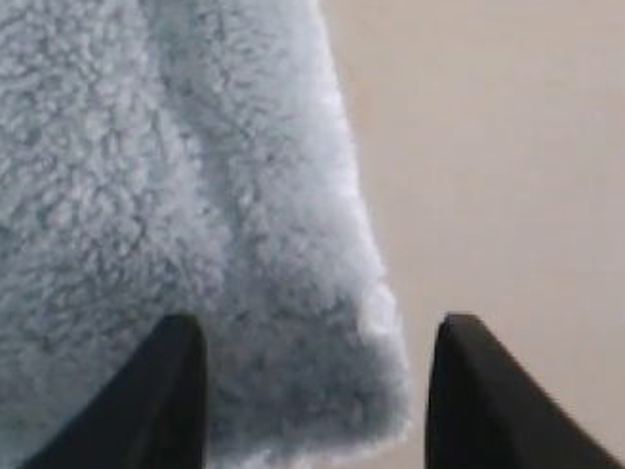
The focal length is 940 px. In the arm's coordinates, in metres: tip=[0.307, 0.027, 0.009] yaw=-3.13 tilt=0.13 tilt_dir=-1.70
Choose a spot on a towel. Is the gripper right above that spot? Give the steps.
Towel: pixel (37, 121)
Going straight down, the gripper lands at: (322, 331)
Offset right in the picture ≈ -0.039 m
Offset up in the picture ≈ 0.029 m
Picture right, in the arm's axes = (cos(yaw), sin(yaw)) = (cos(-3.13), sin(-3.13)) = (-1.000, -0.012)
Picture up, in the arm's axes = (-sin(yaw), cos(yaw)) = (0.012, -1.000)
Move = offset right × picture right + offset up × picture up = -0.039 × (-1.000, -0.012) + 0.029 × (0.012, -1.000) = (0.039, -0.029) m
Goal = tip + move = (0.307, 0.027) + (0.039, -0.029) = (0.346, -0.002) m
Length of the move = √(0.039² + (-0.029)²) = 0.049 m
Lined up (within 0.02 m)? 0.049 ≥ 0.02, so no
